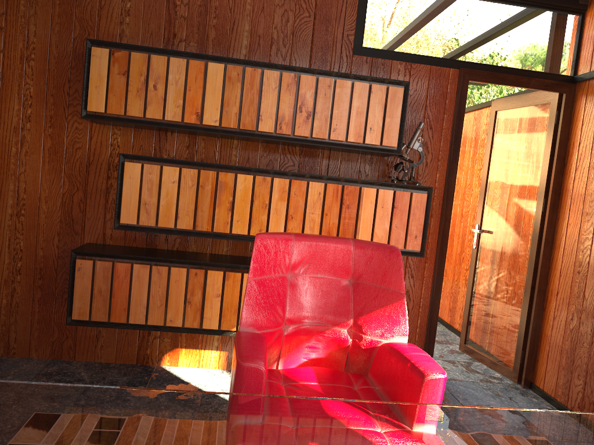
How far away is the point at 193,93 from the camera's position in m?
2.59

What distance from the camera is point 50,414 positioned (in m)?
1.04

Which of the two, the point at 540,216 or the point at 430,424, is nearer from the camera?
the point at 430,424

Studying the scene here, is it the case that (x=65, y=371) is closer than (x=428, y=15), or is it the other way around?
(x=65, y=371)

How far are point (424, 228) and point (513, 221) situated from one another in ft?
3.45

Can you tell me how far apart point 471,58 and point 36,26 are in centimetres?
247

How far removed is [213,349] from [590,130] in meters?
2.54

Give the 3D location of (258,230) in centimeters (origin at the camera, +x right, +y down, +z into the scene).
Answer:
(-20, 4, 269)

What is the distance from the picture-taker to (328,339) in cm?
197

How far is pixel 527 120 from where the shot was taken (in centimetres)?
346

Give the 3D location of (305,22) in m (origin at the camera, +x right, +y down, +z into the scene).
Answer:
(0.05, -1.14, 2.93)

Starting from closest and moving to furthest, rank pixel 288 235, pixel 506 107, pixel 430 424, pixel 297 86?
pixel 430 424 → pixel 288 235 → pixel 297 86 → pixel 506 107

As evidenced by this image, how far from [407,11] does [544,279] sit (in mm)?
1845

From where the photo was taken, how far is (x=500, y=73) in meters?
3.09

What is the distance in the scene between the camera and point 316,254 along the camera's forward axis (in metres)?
1.97

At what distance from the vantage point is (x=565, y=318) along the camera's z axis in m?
3.03

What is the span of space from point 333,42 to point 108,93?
50.3 inches

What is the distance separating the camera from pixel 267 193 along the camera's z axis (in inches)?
105

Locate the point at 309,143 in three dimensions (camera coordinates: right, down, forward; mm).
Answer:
(65, -415, 2694)

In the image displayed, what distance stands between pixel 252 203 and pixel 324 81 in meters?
0.73

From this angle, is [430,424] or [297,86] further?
[297,86]

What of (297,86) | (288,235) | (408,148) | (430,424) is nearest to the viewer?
(430,424)

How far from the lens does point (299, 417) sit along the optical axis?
45.1 inches
